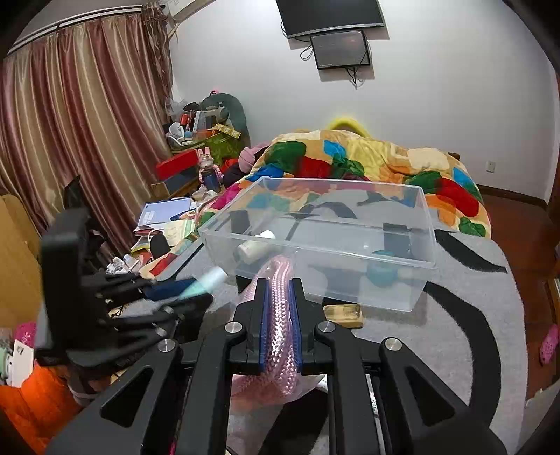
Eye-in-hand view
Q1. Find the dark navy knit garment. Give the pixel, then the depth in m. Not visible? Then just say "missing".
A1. missing

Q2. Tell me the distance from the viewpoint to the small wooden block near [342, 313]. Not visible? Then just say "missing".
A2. around 0.192m

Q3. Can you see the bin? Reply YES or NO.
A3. YES

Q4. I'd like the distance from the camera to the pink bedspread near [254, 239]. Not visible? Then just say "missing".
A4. missing

